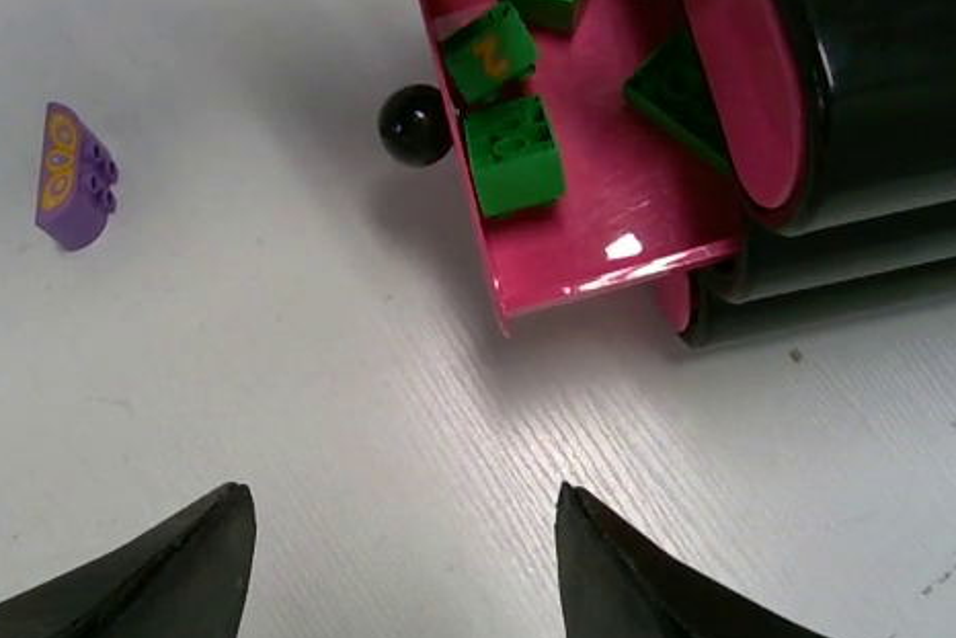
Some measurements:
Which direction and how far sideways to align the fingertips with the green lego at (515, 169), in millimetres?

right by 33

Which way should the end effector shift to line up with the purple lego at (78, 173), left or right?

left

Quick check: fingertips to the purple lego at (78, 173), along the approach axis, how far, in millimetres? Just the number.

243

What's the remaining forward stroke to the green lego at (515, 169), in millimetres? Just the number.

168

